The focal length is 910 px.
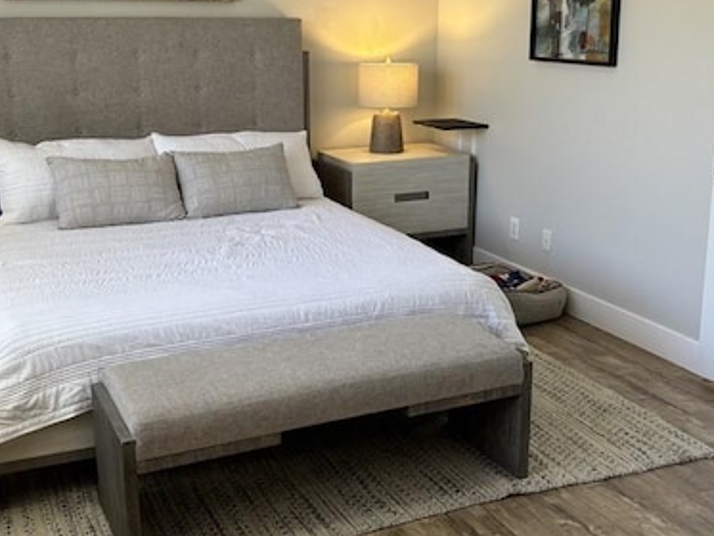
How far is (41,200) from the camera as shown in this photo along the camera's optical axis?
3.88 meters

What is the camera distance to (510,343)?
296 centimetres

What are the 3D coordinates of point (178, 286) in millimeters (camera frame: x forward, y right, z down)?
(3031, -596, 60)

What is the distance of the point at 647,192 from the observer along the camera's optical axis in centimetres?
393

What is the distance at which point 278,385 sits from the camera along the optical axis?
2.51 m

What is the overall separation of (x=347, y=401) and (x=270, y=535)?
1.49ft

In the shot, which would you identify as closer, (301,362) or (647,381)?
(301,362)

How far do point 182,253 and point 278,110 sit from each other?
162 centimetres

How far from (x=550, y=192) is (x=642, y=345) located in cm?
90

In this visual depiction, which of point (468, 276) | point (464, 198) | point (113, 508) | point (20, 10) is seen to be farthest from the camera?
point (464, 198)

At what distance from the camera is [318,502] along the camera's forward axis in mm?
2807

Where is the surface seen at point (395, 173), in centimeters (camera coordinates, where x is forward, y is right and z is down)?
(481, 20, -50)

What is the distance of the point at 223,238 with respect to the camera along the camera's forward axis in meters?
3.62

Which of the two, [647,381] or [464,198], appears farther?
[464,198]

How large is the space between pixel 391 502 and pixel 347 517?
16 centimetres

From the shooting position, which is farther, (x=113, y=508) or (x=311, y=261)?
(x=311, y=261)

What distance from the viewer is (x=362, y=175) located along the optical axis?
4.73m

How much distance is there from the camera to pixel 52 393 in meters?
2.60

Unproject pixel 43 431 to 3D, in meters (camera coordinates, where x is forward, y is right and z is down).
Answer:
(2.67, -0.92, 0.48)

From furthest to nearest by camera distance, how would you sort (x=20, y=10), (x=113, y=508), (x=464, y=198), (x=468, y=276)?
(x=464, y=198) → (x=20, y=10) → (x=468, y=276) → (x=113, y=508)

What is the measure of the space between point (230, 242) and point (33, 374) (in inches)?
45.2

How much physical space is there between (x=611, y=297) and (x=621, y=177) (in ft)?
1.87

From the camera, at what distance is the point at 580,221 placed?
4364 millimetres
